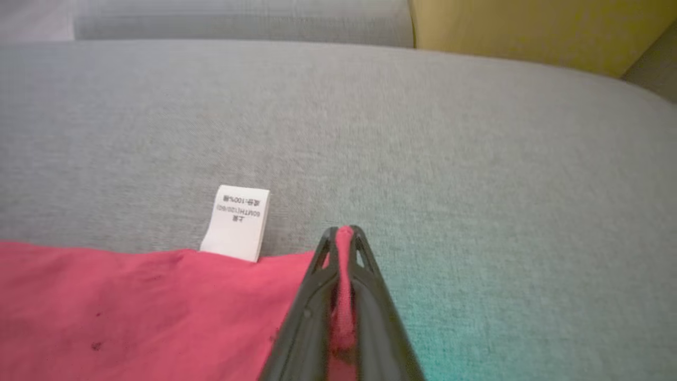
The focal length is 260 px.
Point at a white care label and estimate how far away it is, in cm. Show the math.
Location: (236, 223)
Endpoints: (228, 255), (243, 187)
Size in the image = √((243 − 228)² + (255 − 187)²) = 70 px
Actual size ≈ 3.1 cm
Depth = focal length × actual size / size in the image = 260 × 3.1 / 70 = 11.5 cm
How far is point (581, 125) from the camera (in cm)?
19.9
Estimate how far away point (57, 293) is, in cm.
10.4
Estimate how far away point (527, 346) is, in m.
0.113
